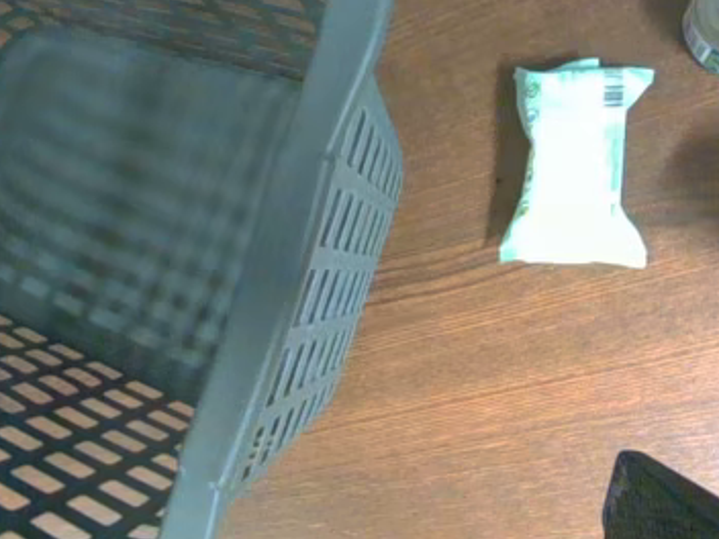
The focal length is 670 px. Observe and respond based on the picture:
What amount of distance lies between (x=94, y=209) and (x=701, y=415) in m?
0.434

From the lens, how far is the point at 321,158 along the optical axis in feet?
0.603

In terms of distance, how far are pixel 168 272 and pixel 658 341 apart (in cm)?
32.7

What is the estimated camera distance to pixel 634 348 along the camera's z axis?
421 mm

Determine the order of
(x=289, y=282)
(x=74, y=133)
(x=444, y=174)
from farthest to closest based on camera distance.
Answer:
(x=74, y=133) → (x=444, y=174) → (x=289, y=282)

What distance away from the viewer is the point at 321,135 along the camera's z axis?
18.4 cm

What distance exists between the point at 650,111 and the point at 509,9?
0.112 meters

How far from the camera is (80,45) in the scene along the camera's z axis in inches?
19.88

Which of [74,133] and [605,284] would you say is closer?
[605,284]

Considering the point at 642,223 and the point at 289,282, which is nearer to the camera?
the point at 289,282

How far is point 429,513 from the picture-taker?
1.475 feet

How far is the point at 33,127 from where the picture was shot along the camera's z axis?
51.6cm

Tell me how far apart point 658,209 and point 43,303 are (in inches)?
17.53

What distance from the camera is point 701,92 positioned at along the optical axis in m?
0.416

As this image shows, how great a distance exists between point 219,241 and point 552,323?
0.230 meters

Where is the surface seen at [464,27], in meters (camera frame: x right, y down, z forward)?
(0.071, -0.165, 0.454)

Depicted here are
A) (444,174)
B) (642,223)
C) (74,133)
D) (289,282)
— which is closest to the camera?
(289,282)

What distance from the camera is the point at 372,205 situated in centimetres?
34.9

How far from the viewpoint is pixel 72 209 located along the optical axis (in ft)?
1.649

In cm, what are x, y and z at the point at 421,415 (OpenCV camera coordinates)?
(4.0, 9.7, 45.3)

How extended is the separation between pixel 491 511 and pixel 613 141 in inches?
9.51

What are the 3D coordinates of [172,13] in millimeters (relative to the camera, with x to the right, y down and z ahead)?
(-112, -154, 382)

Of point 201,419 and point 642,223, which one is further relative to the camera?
point 642,223
